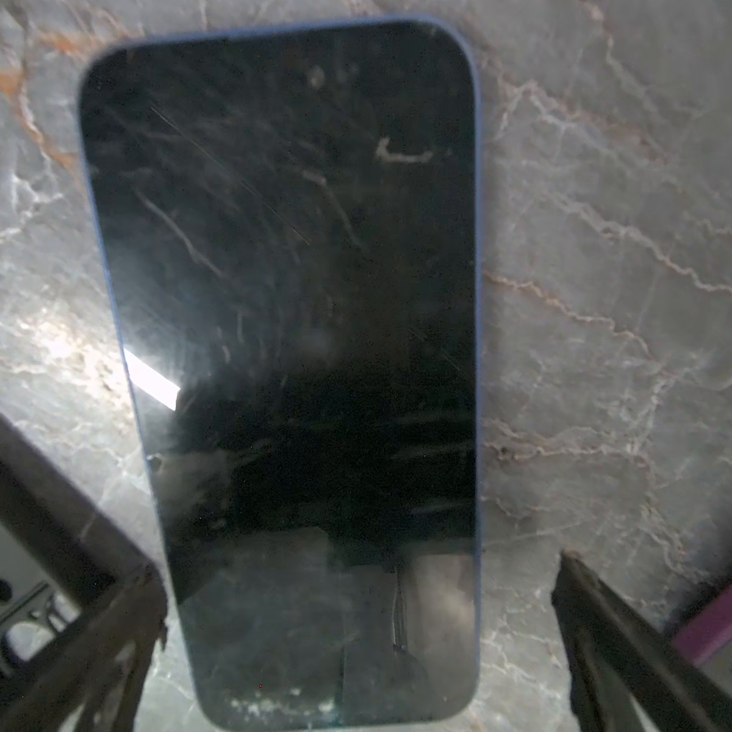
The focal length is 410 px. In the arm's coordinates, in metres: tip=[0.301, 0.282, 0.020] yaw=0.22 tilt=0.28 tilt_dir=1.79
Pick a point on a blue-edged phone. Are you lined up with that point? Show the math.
Blue-edged phone: pixel (288, 355)
Going straight down, the gripper lands at: (351, 583)
Error right in the image ≈ -0.013 m
Error up in the image ≈ 0.051 m
Image right, in the arm's axes = (cos(yaw), sin(yaw)) = (cos(0.22), sin(0.22)) = (0.976, 0.218)
Image up, in the arm's axes = (-sin(yaw), cos(yaw)) = (-0.218, 0.976)
Move = error right · image right + error up · image up = -0.013 · (0.976, 0.218) + 0.051 · (-0.218, 0.976) = (-0.024, 0.047) m
Goal = tip + move = (0.301, 0.282) + (-0.024, 0.047) = (0.277, 0.329) m
Length of the move = √((-0.024)² + 0.047²) = 0.053 m
Lined up (within 0.02 m)? 0.053 ≥ 0.02, so no
